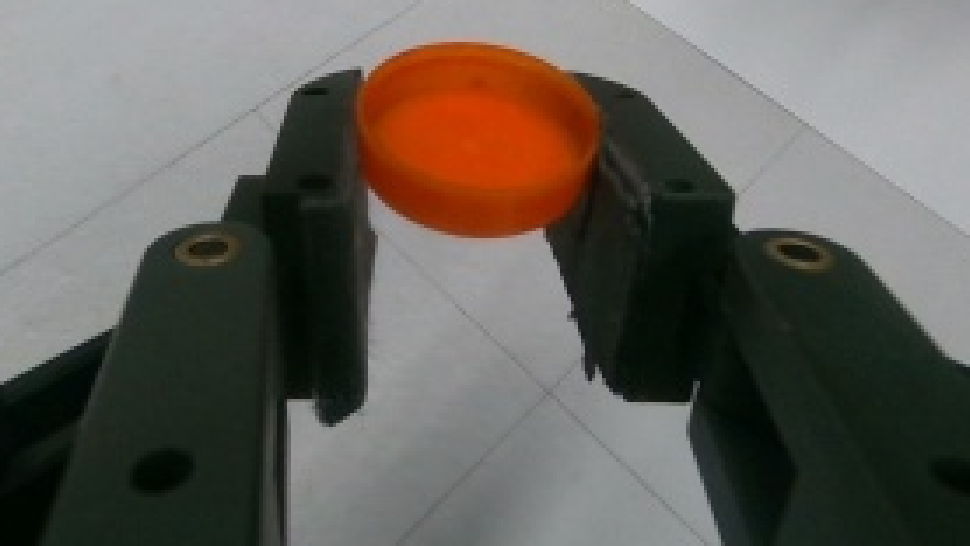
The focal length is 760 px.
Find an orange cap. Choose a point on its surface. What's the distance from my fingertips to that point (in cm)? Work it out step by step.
Where the fingertips would meet: at (443, 177), depth: about 10.8 cm
Orange cap: at (477, 120), depth: about 10.7 cm
Ahead = object depth - fingertip depth = 10.7 - 10.8 = -0.1 cm
Right of the fingertips: about 0.5 cm
Down from the fingertips: about -0.8 cm
Distance = sqrt(ahead^2 + right^2 + down^2) = sqrt((-0.1)^2 + 0.5^2 + (-0.8)^2) = 0.9 cm
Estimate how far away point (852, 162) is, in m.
0.178
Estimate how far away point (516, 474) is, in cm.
13.7
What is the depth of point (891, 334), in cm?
6.8
